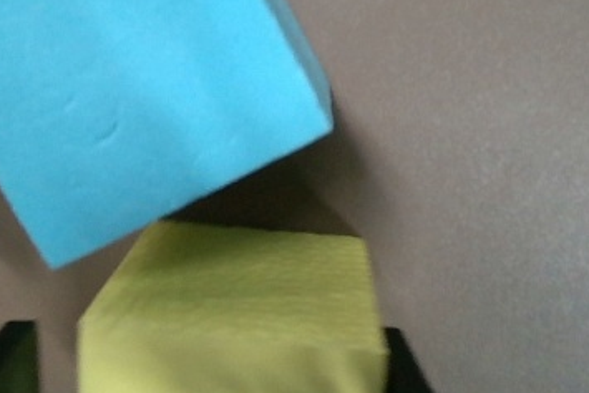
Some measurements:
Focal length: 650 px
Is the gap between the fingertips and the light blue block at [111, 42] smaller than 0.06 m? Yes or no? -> no
